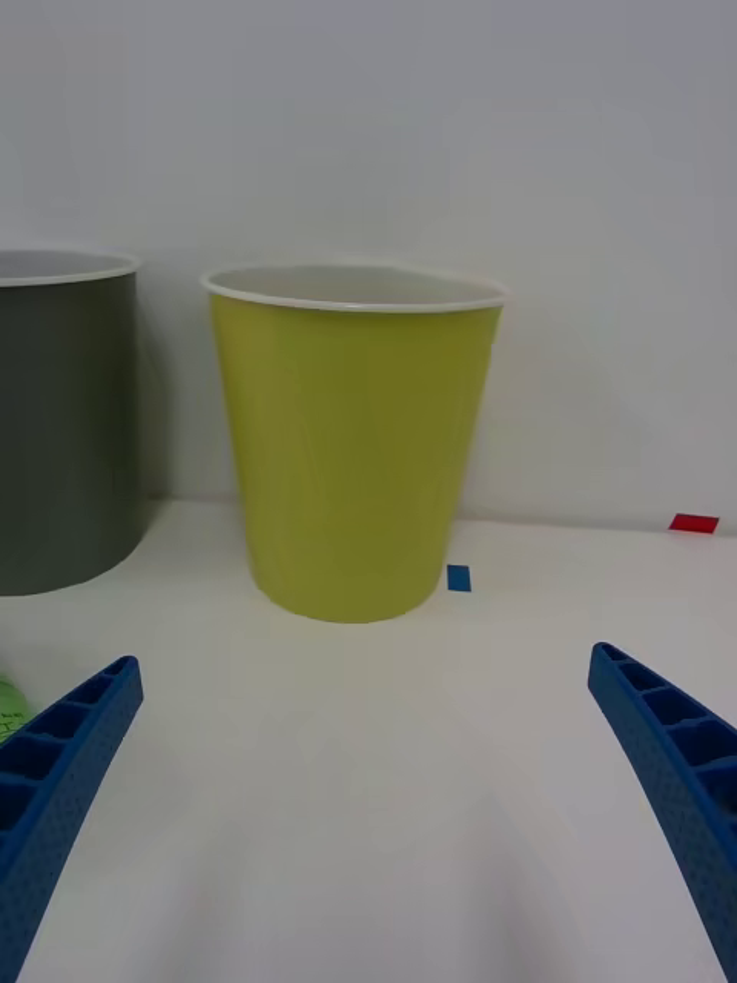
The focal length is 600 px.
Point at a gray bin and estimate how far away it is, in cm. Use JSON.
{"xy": [69, 486], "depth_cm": 43.4}
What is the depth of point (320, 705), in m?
0.373
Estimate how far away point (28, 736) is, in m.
0.114
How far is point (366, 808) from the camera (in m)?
0.312
